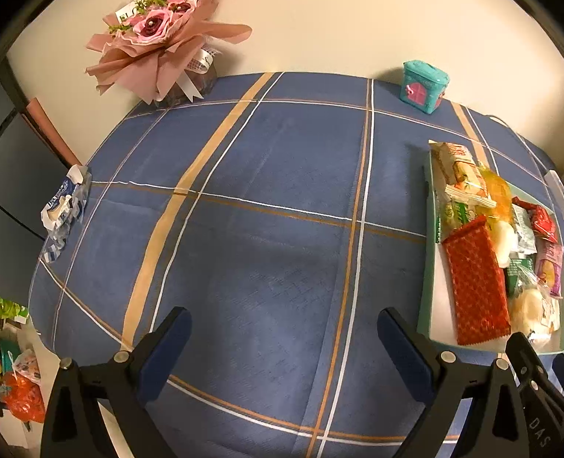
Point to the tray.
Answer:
(425, 301)

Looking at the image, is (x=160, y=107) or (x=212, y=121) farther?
(x=160, y=107)

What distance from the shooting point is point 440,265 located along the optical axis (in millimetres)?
182

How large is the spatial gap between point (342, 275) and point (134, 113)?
65.6 centimetres

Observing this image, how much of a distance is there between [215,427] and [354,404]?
0.114 m

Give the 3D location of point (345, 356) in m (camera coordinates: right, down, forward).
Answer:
(0.049, 0.096, 0.148)

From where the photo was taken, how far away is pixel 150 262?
21.3cm

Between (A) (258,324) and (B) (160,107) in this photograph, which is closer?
(A) (258,324)

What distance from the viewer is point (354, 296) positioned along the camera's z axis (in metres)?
0.173

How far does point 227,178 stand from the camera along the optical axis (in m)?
0.262

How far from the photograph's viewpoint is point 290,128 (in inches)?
11.95

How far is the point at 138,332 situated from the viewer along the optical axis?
0.570 feet

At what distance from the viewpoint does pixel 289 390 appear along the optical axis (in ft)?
0.456

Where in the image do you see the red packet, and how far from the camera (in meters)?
[475, 282], 0.149 meters

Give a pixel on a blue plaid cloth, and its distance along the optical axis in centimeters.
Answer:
[268,220], 22.3 centimeters

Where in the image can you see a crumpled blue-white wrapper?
(64, 209)

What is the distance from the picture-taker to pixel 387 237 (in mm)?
198

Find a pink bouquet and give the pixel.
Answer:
[162, 40]

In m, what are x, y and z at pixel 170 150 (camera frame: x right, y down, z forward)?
(-0.179, -0.130, 0.320)

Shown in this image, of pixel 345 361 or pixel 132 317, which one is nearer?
pixel 345 361

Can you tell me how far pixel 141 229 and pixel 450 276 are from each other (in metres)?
0.349

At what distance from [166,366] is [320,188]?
0.212m

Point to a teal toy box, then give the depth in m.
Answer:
(424,86), 0.276 m
